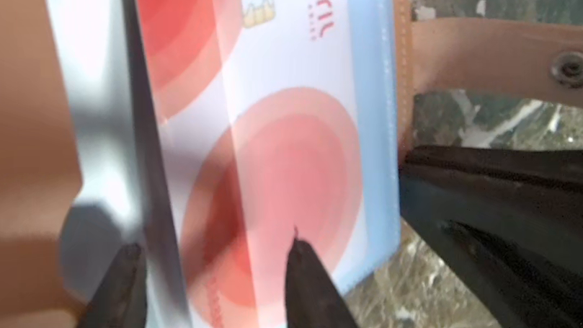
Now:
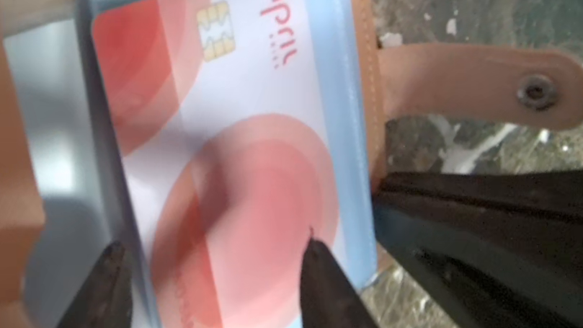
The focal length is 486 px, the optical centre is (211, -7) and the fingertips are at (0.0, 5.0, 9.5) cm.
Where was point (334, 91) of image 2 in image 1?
[367, 66]
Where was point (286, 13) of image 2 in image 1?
out of view
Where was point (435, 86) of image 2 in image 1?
[467, 61]
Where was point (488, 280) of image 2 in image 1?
[512, 255]
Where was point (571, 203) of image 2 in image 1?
out of view
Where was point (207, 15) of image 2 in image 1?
out of view
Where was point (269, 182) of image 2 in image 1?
[298, 157]
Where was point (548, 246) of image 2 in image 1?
out of view
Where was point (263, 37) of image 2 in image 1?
[302, 7]
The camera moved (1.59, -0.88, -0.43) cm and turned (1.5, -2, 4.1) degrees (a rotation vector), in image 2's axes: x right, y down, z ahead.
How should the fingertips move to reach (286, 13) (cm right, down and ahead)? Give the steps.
In image 1: out of view, so can't triangulate
Depth ~ 11.5 cm
Right of the camera = (x - centre x) * depth / focal length = (286 - 211) * 11.5 / 486 = 1.8 cm
Down from the camera = (y - centre y) * depth / focal length = (13 - (-7)) * 11.5 / 486 = 0.5 cm
Offset = (right, down, depth) - fingertips = (1.8, 0.5, 11.5) - (0.0, 5.0, 9.5) = (1.8, -4.5, 2.0) cm
Between the fingers? no
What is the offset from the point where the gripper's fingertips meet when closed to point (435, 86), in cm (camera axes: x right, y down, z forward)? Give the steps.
In image 1: (467, 61)
Lens distortion: small
Without the rotation = (467, 61) rotated by (-1.5, 2, -4.1) degrees = (495, 56)
Parallax in x = 495 - 435 = 60 px
Pixels from centre = 495 - 211 = 284 px
Depth = (focal length * move right - pixels from centre * move ahead) / parallax = (486 * 1.59 - 284 * (-0.43)) / 60 = (772.74 - (-122.12)) / 60 = 894.86 / 60 = 14.9 cm
Right of the camera ~ 6.9 cm
Down from the camera ~ 2.7 cm
Offset = (right, down, depth) - fingertips = (6.9, 2.7, 14.9) - (0.0, 5.0, 9.5) = (6.9, -2.3, 5.4) cm
Between the fingers? no
